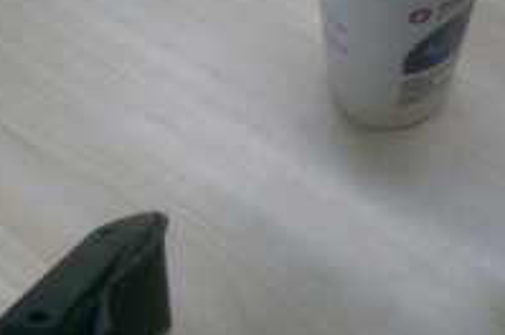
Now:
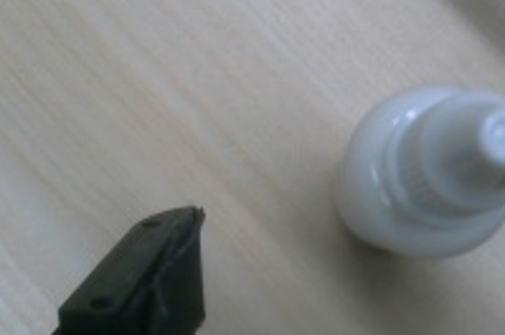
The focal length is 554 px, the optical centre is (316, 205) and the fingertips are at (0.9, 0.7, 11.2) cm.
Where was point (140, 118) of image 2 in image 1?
[127, 74]
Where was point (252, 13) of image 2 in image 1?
out of view
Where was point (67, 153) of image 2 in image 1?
[60, 122]
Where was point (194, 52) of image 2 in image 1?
[169, 10]
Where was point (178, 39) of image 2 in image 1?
[153, 4]
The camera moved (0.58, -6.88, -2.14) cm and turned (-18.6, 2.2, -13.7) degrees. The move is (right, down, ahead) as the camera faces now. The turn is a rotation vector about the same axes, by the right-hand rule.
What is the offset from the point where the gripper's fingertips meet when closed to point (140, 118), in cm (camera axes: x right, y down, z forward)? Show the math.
Same point in image 1: (127, 74)
Lens distortion: small
Without the rotation = (127, 74) rotated by (18.6, -2.2, 13.7) degrees = (137, -197)
Parallax in y = -197 − 118 = -315 px
Pixels from centre = -197 − 205 = -402 px
Depth = (focal length × move down − pixels from centre × move ahead) ÷ parallax = (554 × (-6.88) − (-402) × (-2.14)) ÷ (-315) = (-3811.52 − 860.28) ÷ (-315) = -4671.8 ÷ (-315) = 14.8 cm
Right of the camera = (x − centre x) × depth ÷ focal length = (140 − 316) × 14.8 ÷ 554 = -4.7 cm
Down from the camera = (y − centre y) × depth ÷ focal length = (118 − 205) × 14.8 ÷ 554 = -2.3 cm
Offset = (right, down, depth) − fingertips = (-4.7, -2.3, 14.8) − (0.9, 0.7, 11.2) = (-5.6, -3.0, 3.6) cm
Between the fingers? no
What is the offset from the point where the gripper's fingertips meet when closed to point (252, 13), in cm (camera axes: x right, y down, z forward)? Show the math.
Same point in image 1: out of view, so can't triangulate
Estimated depth ≈ 14.9 cm
Right of the camera = (x − centre x) × depth ÷ focal length = (252 − 316) × 14.9 ÷ 554 = -1.7 cm
Down from the camera = (y − centre y) × depth ÷ focal length = (13 − 205) × 14.9 ÷ 554 = -5.2 cm
Offset = (right, down, depth) − fingertips = (-1.7, -5.2, 14.9) − (0.9, 0.7, 11.2) = (-2.6, -5.9, 3.7) cm
Between the fingers? no
